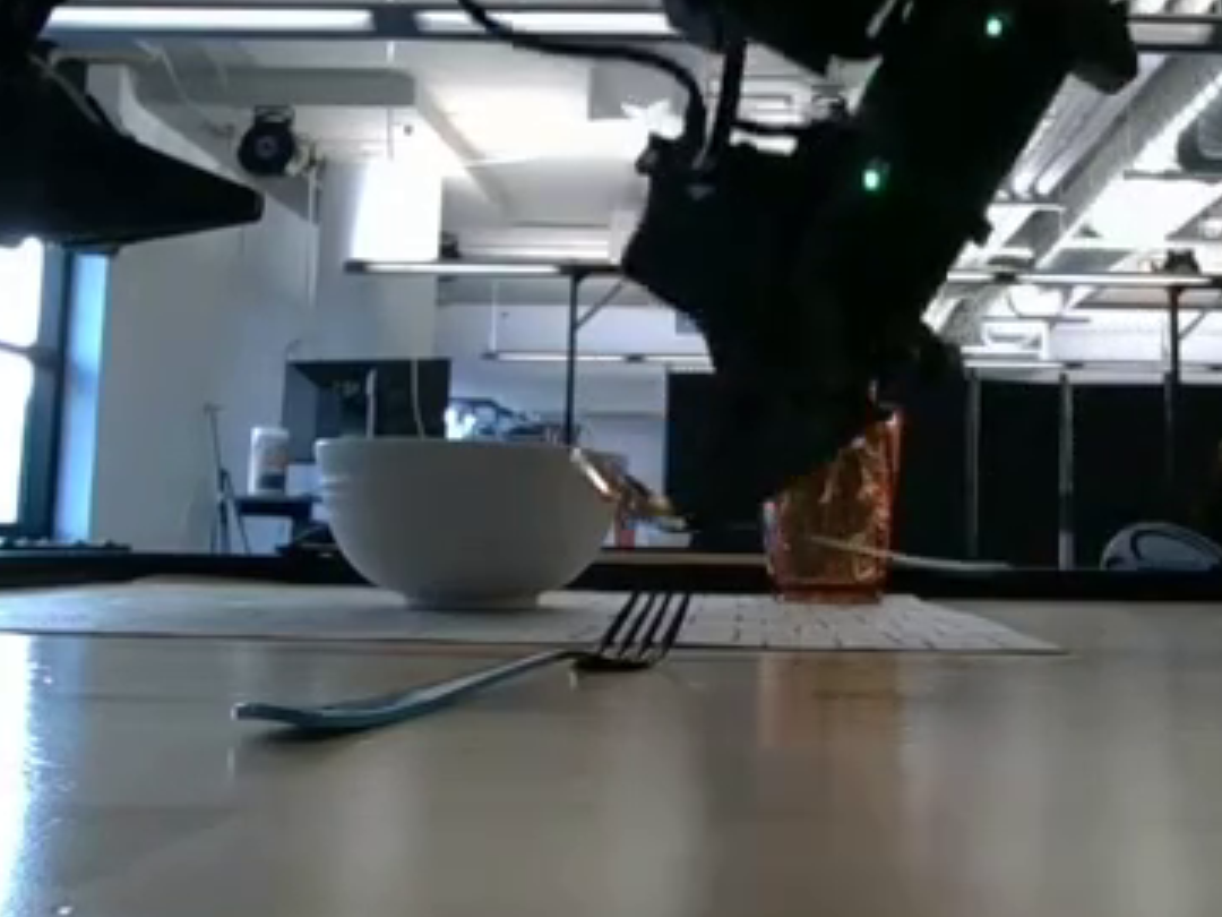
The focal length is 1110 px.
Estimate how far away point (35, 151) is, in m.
0.385
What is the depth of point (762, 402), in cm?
38.4
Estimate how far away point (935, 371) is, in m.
0.430
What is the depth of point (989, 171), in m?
0.367
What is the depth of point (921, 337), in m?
0.395
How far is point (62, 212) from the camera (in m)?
0.389
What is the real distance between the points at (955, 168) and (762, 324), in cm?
10.0
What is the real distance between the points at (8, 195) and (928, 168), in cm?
30.7
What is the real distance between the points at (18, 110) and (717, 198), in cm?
23.5
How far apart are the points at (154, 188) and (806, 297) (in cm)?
25.8
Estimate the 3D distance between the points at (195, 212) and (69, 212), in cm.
4.0
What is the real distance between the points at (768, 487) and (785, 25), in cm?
15.7
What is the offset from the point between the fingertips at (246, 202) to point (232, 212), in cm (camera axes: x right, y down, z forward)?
-0.2, 0.5, -0.7
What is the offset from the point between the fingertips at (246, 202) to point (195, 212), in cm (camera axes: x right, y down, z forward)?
-1.3, 0.6, -1.2
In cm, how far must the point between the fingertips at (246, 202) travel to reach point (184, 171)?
2.3
